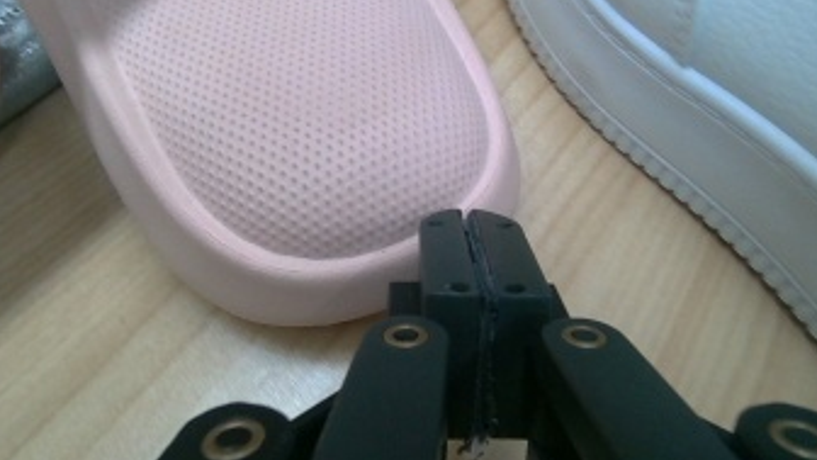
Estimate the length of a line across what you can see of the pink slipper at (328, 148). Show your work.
True size ≈ 8.2 cm
Endpoints: (96, 148), (514, 148)
Size in pixels = 514 − 96 = 418 px
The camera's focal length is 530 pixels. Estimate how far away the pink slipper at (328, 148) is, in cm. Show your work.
Depth = focal length × true size ÷ size in pixels = 530 × 8.2 ÷ 418 = 10.4 cm
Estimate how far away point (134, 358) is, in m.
0.115
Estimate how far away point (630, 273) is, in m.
0.133
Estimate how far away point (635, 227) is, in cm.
13.9
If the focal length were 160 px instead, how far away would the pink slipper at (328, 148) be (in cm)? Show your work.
Depth = focal length × true size ÷ size in pixels = 160 × 8.2 ÷ 418 = 3.1 cm
